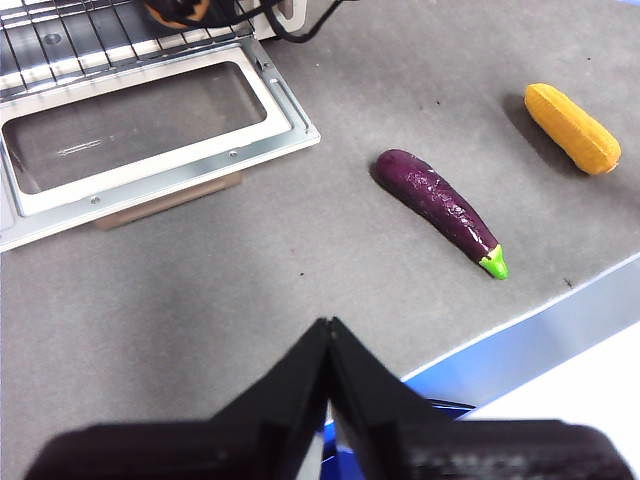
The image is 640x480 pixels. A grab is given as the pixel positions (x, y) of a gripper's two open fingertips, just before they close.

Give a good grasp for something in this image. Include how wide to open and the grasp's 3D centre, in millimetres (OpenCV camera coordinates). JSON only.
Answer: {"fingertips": [[431, 240], [458, 186]], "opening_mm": 74, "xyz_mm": [120, -29, 463]}

